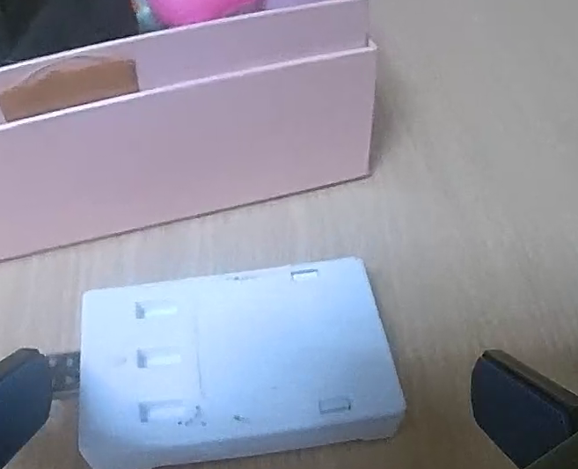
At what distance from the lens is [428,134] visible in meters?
0.239

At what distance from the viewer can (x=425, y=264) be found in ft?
0.649

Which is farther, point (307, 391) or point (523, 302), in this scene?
point (523, 302)

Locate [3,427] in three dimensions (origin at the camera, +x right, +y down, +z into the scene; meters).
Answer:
(-0.052, 0.036, 0.110)

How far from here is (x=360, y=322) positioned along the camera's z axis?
0.164 meters

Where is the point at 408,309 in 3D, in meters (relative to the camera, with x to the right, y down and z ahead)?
(0.034, 0.021, 0.186)

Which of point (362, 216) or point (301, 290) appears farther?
point (362, 216)

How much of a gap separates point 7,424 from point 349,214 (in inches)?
5.12

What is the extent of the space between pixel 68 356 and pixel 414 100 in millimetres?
162

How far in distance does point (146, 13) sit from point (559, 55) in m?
0.185

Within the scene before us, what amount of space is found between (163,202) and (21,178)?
45mm

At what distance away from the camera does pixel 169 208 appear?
202 millimetres

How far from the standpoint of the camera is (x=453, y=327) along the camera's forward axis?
0.598ft

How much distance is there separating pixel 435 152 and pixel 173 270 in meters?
0.103

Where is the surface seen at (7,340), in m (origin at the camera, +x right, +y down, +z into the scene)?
(-0.081, 0.032, 0.178)

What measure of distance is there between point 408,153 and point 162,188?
90 mm

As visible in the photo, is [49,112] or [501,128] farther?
[501,128]

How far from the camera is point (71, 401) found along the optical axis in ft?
0.541

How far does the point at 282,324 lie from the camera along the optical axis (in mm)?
163

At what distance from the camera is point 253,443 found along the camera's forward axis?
5.87 inches

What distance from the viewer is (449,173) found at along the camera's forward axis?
22.5cm

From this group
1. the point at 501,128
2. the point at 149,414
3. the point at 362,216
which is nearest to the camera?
the point at 149,414

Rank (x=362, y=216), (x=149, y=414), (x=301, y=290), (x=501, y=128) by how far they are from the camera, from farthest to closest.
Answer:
(x=501, y=128), (x=362, y=216), (x=301, y=290), (x=149, y=414)
